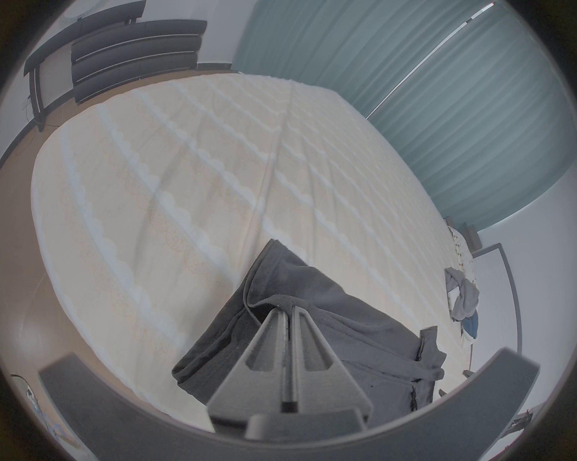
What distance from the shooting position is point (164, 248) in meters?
0.121

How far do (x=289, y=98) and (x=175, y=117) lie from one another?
1.169 ft

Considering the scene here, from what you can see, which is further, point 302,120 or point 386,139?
point 386,139

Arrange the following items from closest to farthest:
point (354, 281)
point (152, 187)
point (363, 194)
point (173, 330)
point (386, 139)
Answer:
point (173, 330) < point (152, 187) < point (354, 281) < point (363, 194) < point (386, 139)

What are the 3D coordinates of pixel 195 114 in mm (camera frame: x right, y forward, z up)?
(-156, 203, 198)

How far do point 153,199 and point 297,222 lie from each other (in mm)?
172

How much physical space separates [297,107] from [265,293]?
1.611ft

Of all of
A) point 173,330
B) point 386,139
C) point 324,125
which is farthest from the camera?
point 386,139

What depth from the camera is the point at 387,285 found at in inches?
9.75

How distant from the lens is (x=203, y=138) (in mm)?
191

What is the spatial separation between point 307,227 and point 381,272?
0.171 meters

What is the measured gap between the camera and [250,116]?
26.6 cm

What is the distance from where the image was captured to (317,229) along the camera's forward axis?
0.218 metres

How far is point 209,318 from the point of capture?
0.118 meters

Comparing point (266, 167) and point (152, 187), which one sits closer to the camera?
point (152, 187)

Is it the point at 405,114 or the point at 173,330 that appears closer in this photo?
the point at 173,330

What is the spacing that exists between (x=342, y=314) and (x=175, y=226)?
0.210 metres

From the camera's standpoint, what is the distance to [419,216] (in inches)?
20.35

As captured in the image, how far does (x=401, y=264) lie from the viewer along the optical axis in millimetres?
299

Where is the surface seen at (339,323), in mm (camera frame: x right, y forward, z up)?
(62, 164, -110)

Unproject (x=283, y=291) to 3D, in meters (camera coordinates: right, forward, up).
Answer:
(-0.004, 0.146, -0.060)

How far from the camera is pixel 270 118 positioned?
291 mm

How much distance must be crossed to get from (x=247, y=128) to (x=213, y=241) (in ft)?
0.708
